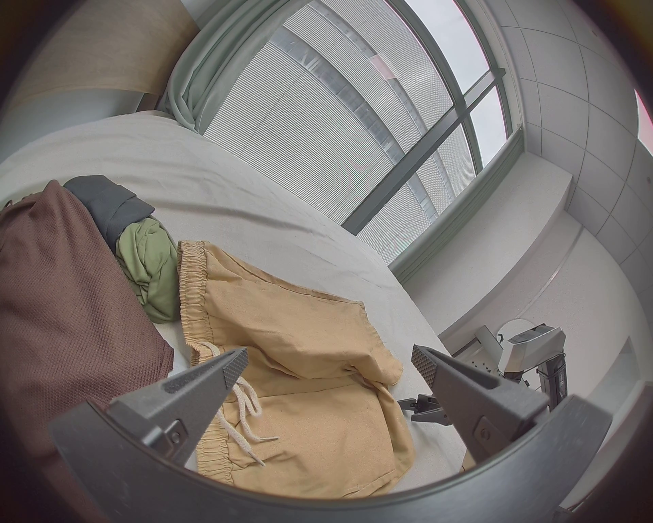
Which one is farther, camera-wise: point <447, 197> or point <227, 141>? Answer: Point <447, 197>
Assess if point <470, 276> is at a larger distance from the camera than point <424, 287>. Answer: No
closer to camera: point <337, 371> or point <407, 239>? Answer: Point <337, 371>
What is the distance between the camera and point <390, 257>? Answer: 1.91 m
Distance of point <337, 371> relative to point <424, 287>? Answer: 2.08 m
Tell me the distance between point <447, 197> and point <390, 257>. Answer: 0.92 m
